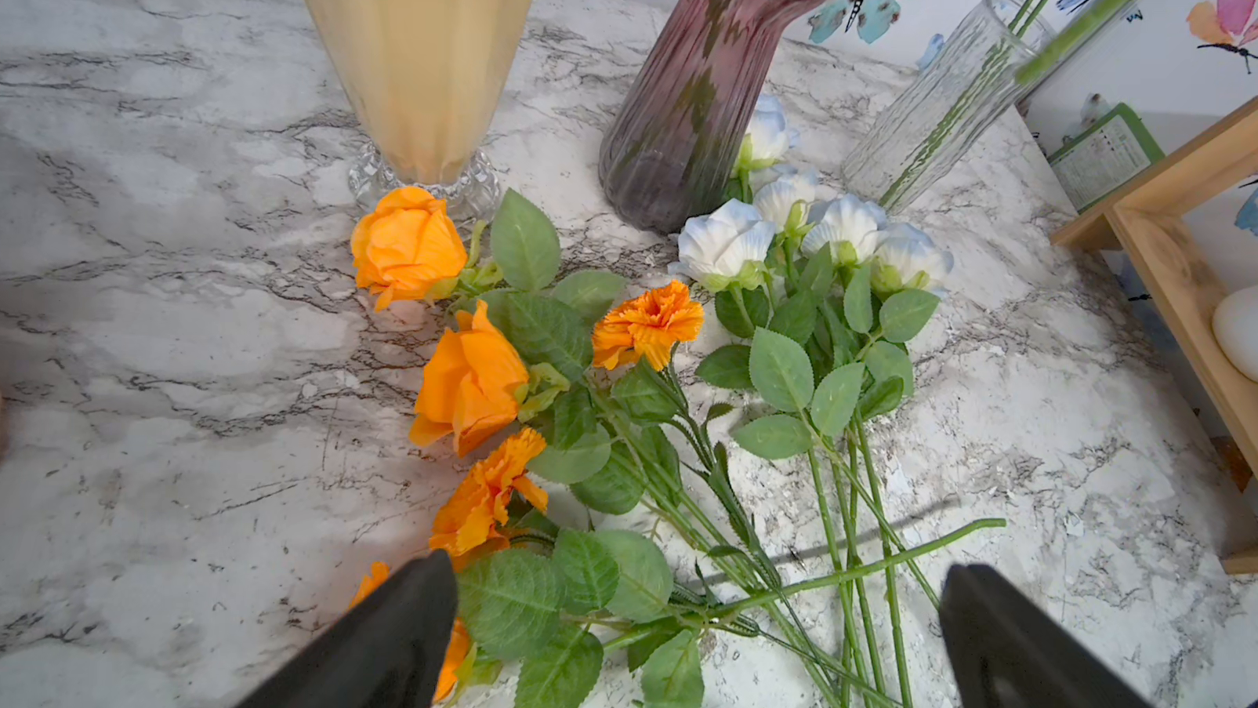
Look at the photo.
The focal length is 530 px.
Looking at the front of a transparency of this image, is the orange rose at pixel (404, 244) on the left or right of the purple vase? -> left
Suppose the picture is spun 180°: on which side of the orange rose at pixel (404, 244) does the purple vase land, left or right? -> left
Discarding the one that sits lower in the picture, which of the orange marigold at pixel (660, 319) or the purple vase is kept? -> the purple vase
